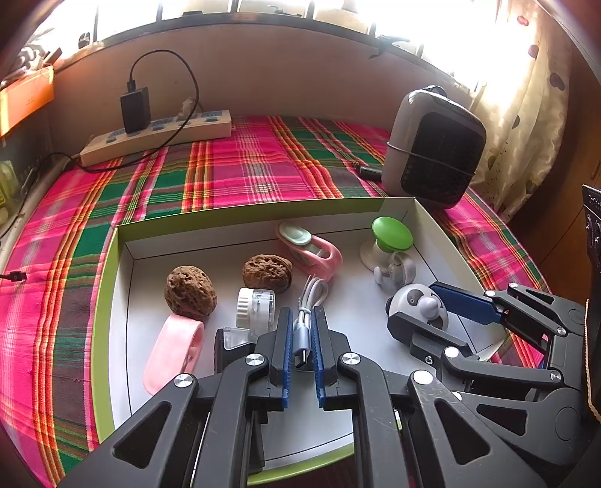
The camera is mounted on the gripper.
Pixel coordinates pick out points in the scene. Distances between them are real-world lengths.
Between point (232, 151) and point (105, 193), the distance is 6.7 inches.
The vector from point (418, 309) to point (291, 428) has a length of 4.1 inches.
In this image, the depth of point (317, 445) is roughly 3.5 inches.
